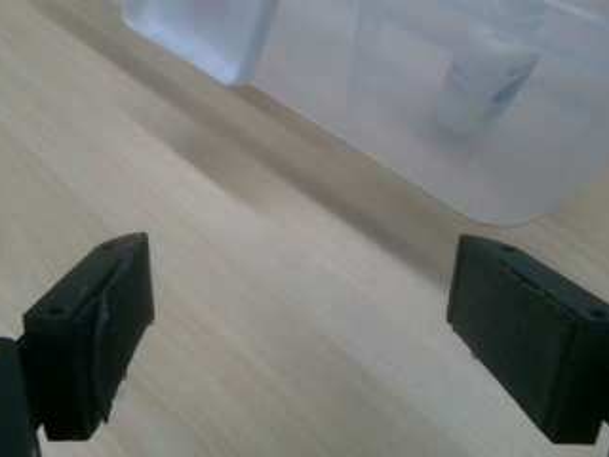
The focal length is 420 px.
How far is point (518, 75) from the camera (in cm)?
16.3
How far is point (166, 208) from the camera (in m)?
0.20
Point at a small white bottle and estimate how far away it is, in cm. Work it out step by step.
Position in the image: (493, 61)
Endpoints: (460, 46), (524, 81)
Size in pixels = sqrt((524 - 460)**2 + (81 - 46)**2) = 73 px
True size ~ 2.9 cm
Distance from the camera = focal length * true size / size in pixels = 420 * 2.9 / 73 = 16.7 cm
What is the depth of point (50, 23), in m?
0.26
